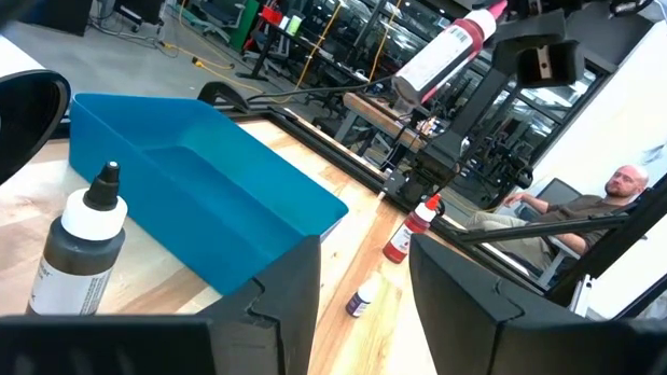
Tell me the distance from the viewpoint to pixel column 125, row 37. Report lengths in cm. 330.2 cm
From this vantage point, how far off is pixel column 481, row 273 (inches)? 3.0 in
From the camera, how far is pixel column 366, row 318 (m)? 0.382 m
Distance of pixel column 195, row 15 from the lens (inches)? 169.9 in
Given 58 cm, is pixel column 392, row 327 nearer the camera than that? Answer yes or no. yes
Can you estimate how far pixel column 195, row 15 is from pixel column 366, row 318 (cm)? 486.1 cm
